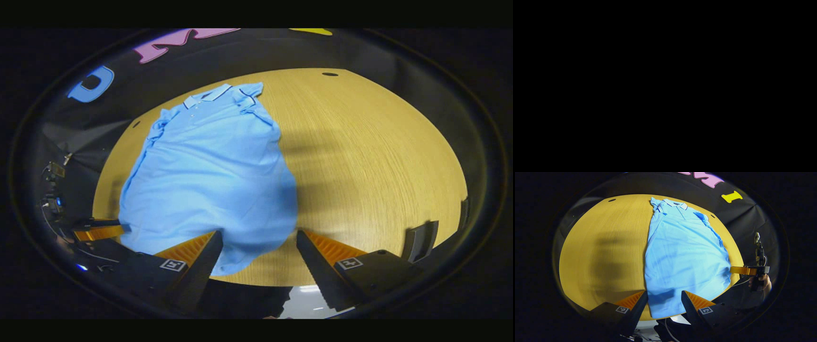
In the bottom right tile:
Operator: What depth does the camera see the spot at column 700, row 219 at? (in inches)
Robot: roughly 13.3 inches
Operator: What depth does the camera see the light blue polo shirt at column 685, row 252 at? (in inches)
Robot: roughly 8.1 inches
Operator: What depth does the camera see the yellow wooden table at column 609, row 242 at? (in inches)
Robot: roughly 6.1 inches
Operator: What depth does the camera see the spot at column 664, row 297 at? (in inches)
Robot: roughly 5.7 inches
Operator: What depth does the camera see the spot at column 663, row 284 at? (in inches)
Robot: roughly 6.1 inches
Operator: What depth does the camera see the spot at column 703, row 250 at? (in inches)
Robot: roughly 9.2 inches
